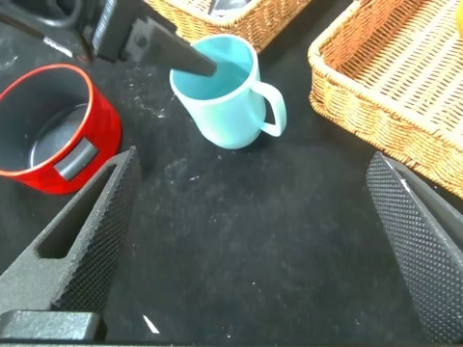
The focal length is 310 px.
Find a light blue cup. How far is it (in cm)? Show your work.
Pixel: (229, 128)
Edges: (192, 116), (259, 76)
Size in pixels = sqrt((259 - 192)**2 + (116 - 76)**2) = 78 px
Actual size ~ 6.9 cm
Depth = focal length * actual size / size in pixels = 310 * 6.9 / 78 = 27.4 cm
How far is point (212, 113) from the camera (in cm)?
27.0
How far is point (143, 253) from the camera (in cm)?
32.4
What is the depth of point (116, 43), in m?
0.219
